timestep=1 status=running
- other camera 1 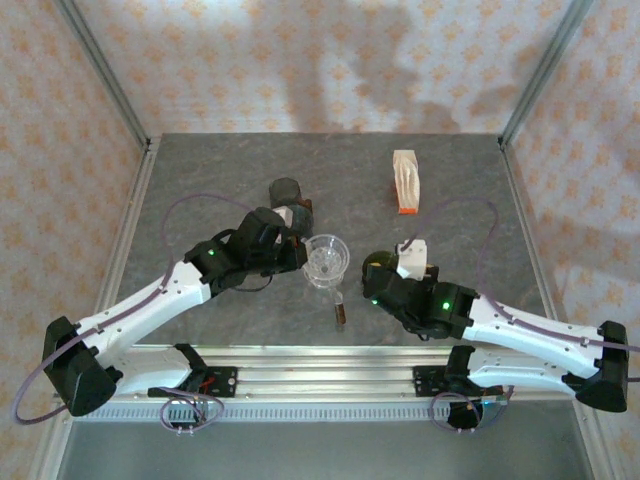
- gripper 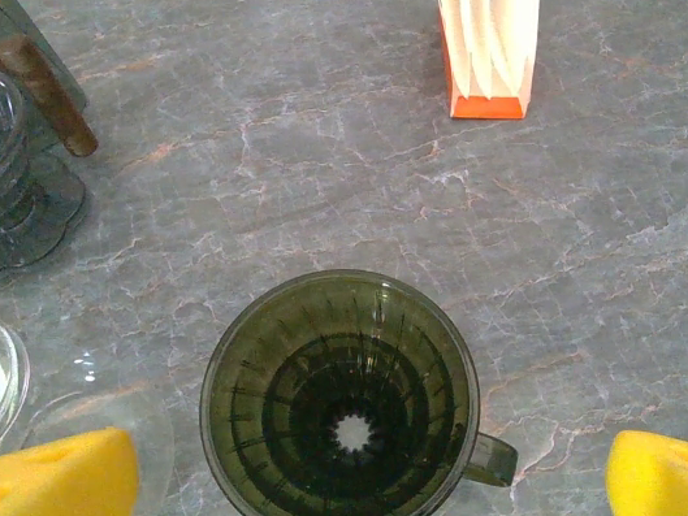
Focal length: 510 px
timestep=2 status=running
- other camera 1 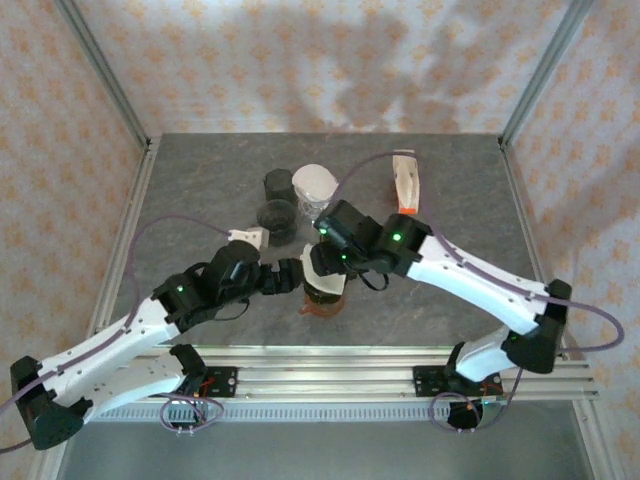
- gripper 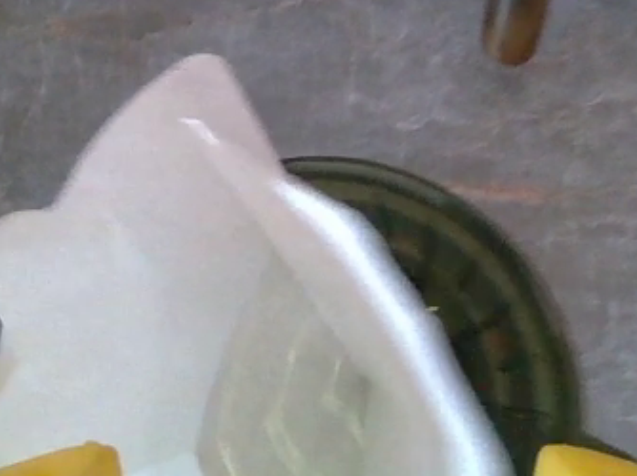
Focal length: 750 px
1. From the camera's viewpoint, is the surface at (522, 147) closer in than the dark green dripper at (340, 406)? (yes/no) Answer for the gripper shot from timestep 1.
No.
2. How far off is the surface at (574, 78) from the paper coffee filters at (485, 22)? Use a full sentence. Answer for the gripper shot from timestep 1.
A string stretched from the paper coffee filters at (485, 22) to the surface at (574, 78) would measure 10.7 centimeters.
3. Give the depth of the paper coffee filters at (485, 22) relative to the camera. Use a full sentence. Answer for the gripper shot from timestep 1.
From where the picture was taken, the paper coffee filters at (485, 22) are about 31.4 centimeters away.
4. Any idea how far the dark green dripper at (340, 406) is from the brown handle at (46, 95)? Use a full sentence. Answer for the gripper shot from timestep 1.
A string stretched from the dark green dripper at (340, 406) to the brown handle at (46, 95) would measure 25.3 centimeters.
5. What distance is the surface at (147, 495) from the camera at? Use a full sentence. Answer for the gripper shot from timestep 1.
The depth at the surface at (147, 495) is 25.8 centimeters.
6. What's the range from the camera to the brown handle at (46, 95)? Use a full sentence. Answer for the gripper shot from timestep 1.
Along the camera's viewing axis, the brown handle at (46, 95) is 31.3 centimeters out.
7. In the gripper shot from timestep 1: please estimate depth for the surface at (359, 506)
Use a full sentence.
The distance from the camera to the surface at (359, 506) is 19.6 centimeters.
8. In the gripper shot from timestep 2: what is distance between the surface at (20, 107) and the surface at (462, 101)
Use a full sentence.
The segment joining the surface at (20, 107) and the surface at (462, 101) has a length of 21.1 centimeters.
